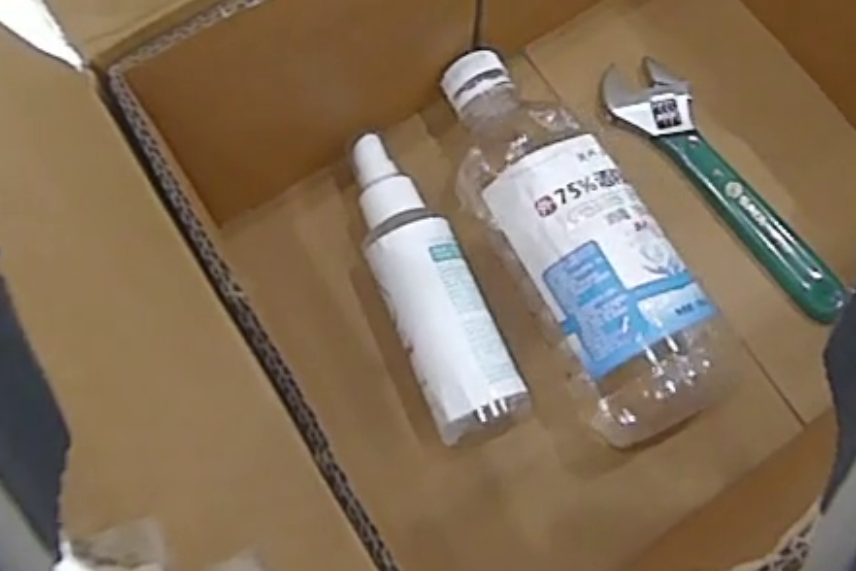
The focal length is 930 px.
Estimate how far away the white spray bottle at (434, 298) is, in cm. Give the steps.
Real size ≈ 12.8 cm
Opposite edges: (363, 135), (491, 429)
Size in pixels = √((491 − 363)² + (429 − 135)²) = 321 px
Distance = focal length × real size / size in pixels = 930 × 12.8 / 321 = 37.1 cm
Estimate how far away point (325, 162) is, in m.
0.401
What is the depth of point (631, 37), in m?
0.427
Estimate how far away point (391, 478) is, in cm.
35.9
